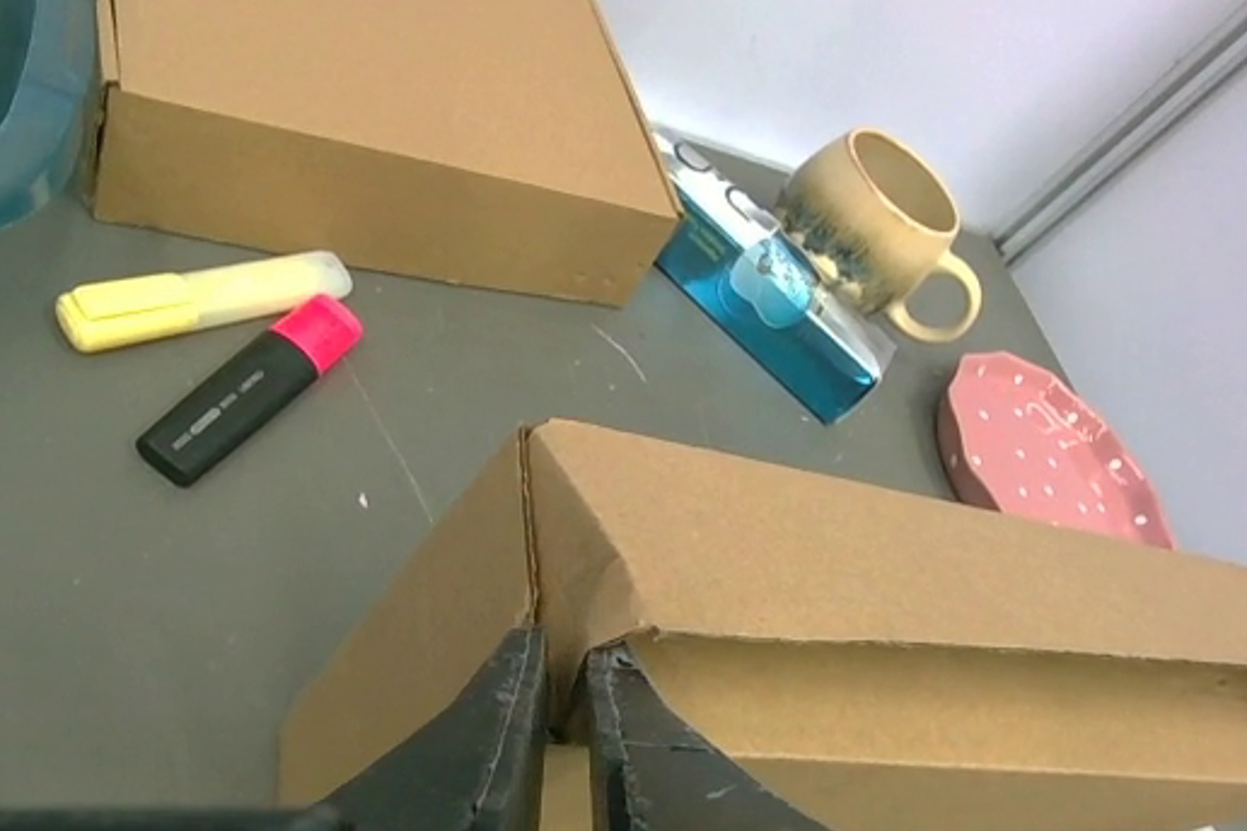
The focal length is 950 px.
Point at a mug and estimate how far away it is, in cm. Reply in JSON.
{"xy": [871, 216], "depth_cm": 52.1}
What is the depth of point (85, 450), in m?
0.325
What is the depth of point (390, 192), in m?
0.399
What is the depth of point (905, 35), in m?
0.637
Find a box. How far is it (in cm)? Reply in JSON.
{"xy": [421, 114], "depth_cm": 40.4}
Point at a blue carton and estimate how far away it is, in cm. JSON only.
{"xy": [731, 259], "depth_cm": 52.5}
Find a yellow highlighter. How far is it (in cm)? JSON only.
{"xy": [102, 315], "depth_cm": 33.6}
